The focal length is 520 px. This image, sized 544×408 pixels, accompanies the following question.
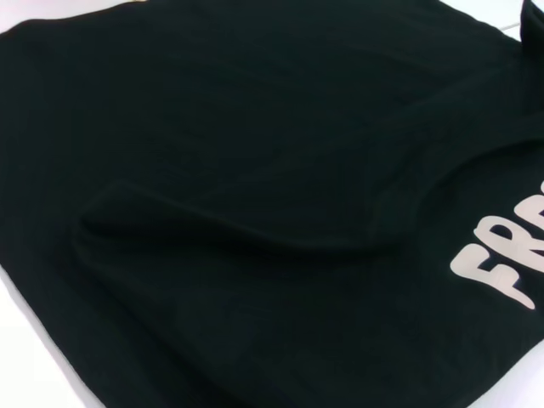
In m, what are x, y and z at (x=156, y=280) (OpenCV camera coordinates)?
(-0.055, 0.036, 0.259)

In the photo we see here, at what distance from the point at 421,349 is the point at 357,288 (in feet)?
0.140

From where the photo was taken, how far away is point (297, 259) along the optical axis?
0.280m

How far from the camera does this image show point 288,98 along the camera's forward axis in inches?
15.84

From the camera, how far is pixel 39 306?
243 millimetres

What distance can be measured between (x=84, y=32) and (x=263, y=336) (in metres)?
0.323

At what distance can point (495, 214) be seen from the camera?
0.328 metres

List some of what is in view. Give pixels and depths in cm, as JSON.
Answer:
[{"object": "lettering", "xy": [501, 269], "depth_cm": 29.3}, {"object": "black shirt", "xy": [239, 195], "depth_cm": 31.1}]

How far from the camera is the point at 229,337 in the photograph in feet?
0.789

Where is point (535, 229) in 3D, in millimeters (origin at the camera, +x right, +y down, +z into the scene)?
(165, 14, 322)

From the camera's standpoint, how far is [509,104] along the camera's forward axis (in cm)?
42.1

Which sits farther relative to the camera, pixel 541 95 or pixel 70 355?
pixel 541 95

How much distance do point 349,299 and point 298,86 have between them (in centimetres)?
21.1

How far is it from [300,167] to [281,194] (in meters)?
0.031

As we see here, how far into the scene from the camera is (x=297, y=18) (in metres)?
0.506

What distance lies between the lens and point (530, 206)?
338 millimetres

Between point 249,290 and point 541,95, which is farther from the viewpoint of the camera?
point 541,95

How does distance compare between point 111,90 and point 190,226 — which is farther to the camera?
point 111,90
